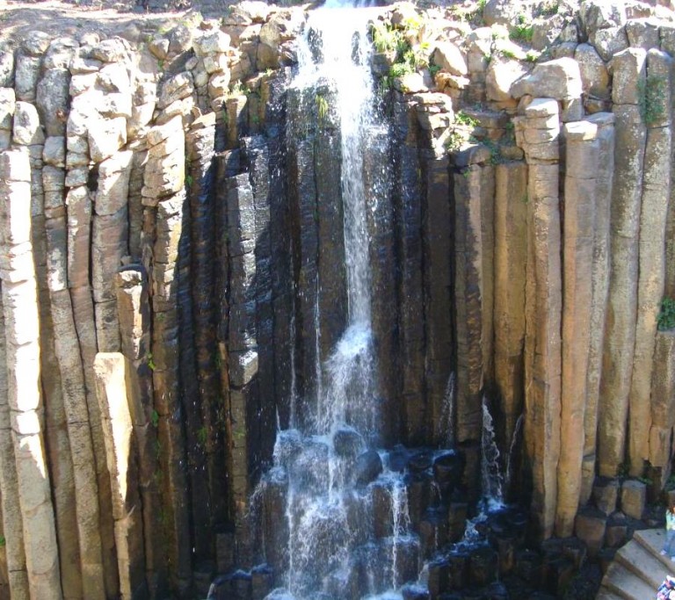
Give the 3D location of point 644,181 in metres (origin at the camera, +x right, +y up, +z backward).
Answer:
(5.10, 1.97, -14.60)

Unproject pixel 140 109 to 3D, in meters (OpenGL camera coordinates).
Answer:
(-3.35, 3.24, -14.93)

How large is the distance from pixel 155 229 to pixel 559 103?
7009 mm

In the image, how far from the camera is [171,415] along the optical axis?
14.8 meters

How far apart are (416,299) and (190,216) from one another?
13.8ft

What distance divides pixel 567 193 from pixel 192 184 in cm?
620

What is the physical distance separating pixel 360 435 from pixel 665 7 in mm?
9730

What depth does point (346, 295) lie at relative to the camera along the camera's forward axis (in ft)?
52.6

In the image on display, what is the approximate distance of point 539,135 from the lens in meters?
14.2

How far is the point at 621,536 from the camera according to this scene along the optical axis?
1534 cm

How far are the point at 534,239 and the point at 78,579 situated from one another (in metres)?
9.74

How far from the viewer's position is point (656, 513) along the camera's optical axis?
15.5 metres

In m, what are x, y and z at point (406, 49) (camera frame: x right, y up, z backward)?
(1.25, 4.52, -15.87)

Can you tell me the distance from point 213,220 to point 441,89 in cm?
478

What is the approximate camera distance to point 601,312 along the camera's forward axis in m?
14.9

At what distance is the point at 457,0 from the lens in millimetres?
18359

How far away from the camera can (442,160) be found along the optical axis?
15.1m

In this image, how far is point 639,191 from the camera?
14578 mm
